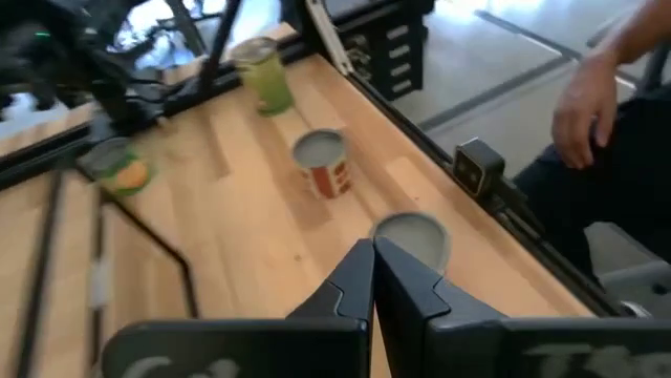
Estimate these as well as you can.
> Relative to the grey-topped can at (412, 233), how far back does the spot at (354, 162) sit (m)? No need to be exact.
0.08
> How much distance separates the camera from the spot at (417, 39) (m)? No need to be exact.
0.66
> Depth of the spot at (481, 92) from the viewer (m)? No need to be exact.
1.47
